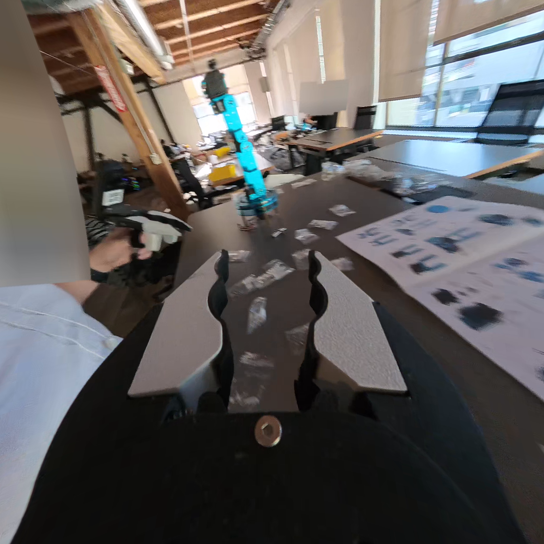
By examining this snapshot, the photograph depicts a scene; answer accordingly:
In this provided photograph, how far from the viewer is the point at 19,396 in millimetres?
224

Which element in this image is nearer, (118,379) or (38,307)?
(118,379)

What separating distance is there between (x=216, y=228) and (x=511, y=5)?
4.19 m

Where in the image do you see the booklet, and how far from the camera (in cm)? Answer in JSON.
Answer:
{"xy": [455, 264], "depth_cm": 34.4}

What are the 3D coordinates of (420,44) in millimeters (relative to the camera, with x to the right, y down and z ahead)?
(2182, -3348, 3364)

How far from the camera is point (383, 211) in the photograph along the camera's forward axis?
0.54m

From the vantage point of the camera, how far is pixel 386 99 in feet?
13.86

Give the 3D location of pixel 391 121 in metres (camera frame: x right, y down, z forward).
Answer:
(2.380, -3.009, 4.560)

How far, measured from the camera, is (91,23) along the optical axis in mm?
2503

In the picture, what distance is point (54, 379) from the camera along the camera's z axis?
0.25 m

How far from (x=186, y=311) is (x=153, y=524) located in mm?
58

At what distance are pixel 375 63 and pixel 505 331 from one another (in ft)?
18.46

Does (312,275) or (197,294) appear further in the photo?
(312,275)

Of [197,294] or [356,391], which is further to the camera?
[197,294]

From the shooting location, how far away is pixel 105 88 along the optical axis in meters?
2.78

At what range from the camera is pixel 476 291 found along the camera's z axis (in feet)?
0.99

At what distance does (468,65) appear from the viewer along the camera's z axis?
3.02 m

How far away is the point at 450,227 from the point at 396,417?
1.553 feet
